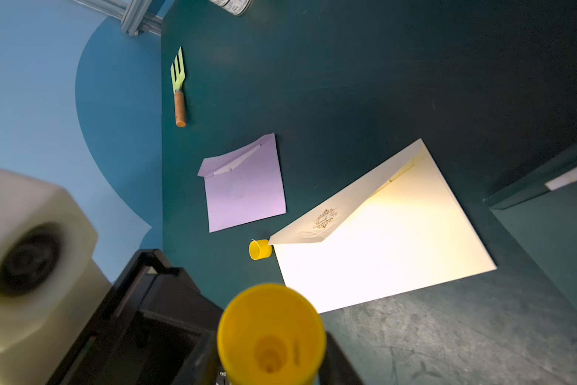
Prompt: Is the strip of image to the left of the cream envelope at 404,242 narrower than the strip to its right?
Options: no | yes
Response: no

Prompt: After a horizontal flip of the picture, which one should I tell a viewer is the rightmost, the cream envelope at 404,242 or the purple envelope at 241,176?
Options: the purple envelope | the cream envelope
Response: the purple envelope

